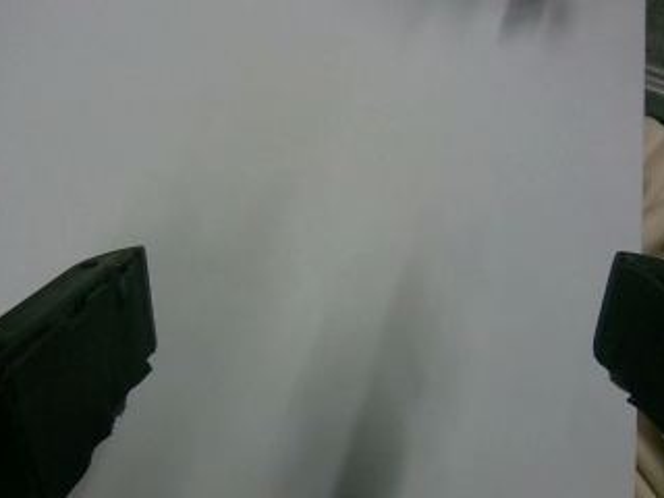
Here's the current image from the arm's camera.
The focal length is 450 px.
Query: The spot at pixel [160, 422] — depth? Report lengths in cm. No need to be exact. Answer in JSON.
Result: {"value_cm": 15}
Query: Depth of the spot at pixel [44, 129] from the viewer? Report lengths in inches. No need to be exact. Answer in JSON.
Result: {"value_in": 8}
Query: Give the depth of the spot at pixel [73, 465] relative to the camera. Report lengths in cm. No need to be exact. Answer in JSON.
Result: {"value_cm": 7}
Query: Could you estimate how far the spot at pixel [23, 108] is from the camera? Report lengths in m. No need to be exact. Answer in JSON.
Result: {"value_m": 0.20}
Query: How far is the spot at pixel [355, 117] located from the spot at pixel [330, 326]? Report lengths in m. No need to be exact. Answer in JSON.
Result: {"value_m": 0.10}
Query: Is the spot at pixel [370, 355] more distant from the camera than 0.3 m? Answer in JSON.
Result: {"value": false}
